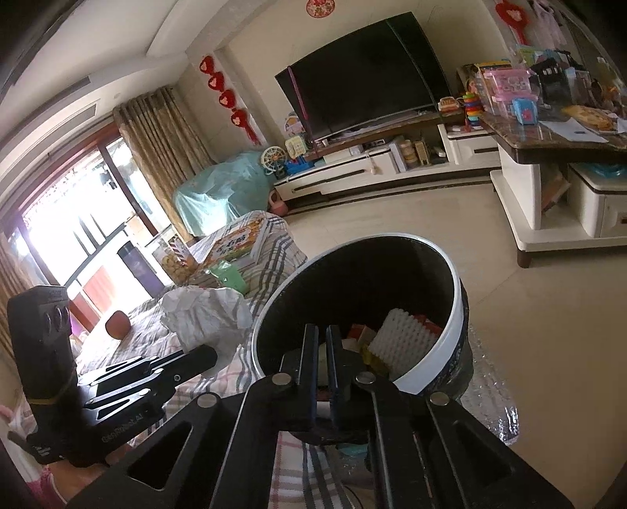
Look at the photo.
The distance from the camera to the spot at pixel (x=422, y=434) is 2.4 inches.
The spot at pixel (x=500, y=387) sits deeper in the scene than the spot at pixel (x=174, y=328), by 6.1 inches.
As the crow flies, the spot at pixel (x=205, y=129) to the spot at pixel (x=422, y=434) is 124.4 inches.
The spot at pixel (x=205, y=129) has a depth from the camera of 91.1 inches.
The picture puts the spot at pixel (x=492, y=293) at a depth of 25.6 inches.
